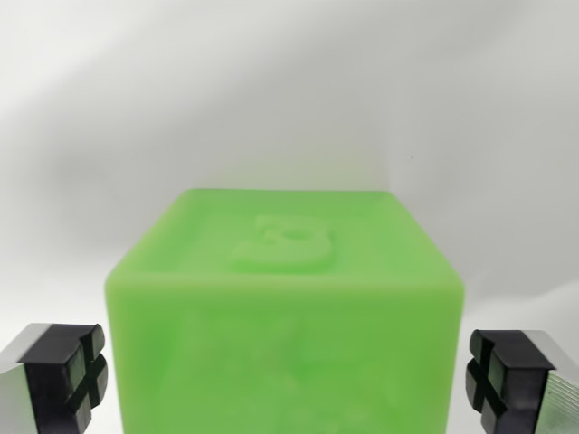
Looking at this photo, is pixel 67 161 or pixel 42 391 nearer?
pixel 42 391

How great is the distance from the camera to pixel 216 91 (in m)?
0.11

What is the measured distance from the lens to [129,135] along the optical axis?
116 millimetres

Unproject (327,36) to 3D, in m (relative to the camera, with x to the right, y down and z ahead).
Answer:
(0.008, -0.043, 0.110)

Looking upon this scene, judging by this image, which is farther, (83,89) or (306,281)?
(83,89)

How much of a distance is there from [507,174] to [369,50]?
0.156 ft

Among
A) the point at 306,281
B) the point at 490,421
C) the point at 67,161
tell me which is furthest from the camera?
the point at 67,161

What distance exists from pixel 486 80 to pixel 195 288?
86mm

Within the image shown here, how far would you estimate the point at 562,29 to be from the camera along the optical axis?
0.11 meters

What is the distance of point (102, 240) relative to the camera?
0.12m

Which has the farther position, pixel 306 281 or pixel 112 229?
pixel 112 229

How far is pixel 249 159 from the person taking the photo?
0.12 m

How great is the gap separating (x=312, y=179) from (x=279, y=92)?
0.077 ft

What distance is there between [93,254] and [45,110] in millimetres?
39

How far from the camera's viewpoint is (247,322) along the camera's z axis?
0.241ft

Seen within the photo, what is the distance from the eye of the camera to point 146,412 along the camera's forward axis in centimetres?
7.7

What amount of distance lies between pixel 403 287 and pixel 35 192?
0.327 feet

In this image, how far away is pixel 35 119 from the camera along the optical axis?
115mm

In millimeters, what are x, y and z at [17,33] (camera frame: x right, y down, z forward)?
(-66, -44, 110)

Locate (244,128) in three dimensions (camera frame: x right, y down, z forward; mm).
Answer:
(-13, -23, 116)

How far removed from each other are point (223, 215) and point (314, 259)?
1.02 inches

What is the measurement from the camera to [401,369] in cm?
7.6

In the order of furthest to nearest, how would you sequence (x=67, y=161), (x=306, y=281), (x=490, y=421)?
(x=67, y=161) > (x=490, y=421) > (x=306, y=281)
